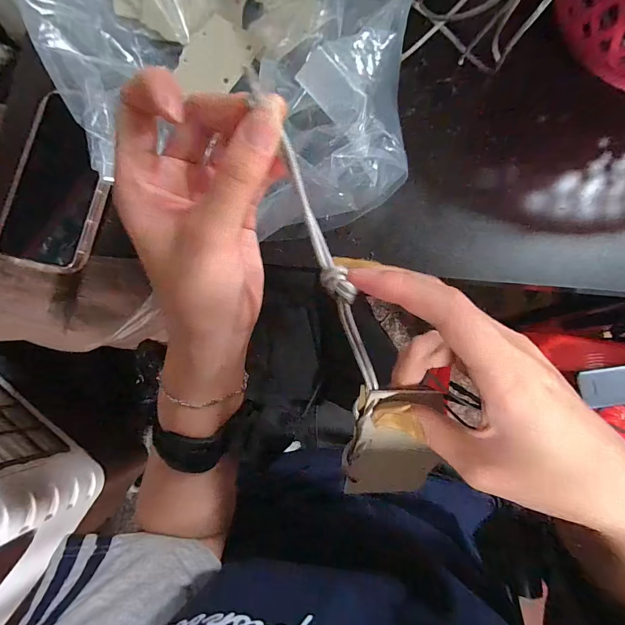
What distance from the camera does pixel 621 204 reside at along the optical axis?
0.975 ft

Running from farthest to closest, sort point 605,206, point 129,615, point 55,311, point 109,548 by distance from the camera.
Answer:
point 55,311 > point 605,206 > point 109,548 > point 129,615

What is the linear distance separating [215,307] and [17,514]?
0.574m

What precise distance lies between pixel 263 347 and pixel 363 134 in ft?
1.066

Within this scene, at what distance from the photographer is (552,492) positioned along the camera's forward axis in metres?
0.143

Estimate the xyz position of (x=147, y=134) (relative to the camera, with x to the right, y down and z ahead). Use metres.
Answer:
(-0.074, -0.080, 0.157)

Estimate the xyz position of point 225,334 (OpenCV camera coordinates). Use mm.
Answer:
(-45, 12, 180)

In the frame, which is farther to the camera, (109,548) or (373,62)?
(109,548)

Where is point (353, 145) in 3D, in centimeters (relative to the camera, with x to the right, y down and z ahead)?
(2.7, -11.1, 23.3)

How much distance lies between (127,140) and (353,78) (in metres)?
0.141

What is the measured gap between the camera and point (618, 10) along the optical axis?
0.229 metres

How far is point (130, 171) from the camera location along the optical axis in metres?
0.154

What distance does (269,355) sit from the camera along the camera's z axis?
0.493m

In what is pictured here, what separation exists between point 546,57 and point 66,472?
34.51 inches

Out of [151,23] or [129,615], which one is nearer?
[129,615]

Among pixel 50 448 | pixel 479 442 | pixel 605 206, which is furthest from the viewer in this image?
pixel 50 448

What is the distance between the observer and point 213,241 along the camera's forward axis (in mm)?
148

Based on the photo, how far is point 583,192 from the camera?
0.296 metres

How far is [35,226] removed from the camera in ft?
1.252

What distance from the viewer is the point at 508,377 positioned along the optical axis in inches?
5.35

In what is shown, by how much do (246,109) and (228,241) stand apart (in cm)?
5.3

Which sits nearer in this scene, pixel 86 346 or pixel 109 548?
pixel 109 548

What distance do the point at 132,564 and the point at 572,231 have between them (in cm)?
43.1
